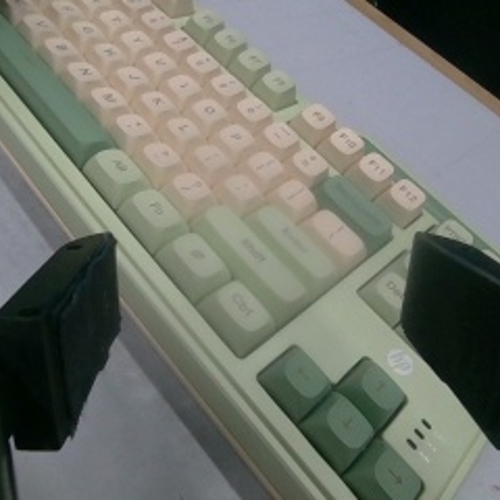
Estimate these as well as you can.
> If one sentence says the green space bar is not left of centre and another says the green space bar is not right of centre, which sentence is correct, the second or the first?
the second
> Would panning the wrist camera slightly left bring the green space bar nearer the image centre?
yes
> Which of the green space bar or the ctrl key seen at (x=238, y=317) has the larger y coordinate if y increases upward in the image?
the green space bar
